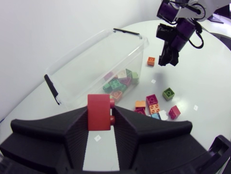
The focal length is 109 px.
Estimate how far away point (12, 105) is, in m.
0.504
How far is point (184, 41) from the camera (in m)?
0.237
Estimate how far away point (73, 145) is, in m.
0.049
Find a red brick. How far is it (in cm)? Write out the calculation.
Pixel: (98, 111)
Edges: (100, 93), (101, 130)
Apparent size = sqrt((101 - 100)^2 + (130 - 93)^2) = 37 px
Real size ≈ 3.4 cm
Distance = focal length * real size / apparent size = 109 * 3.4 / 37 = 10.0 cm
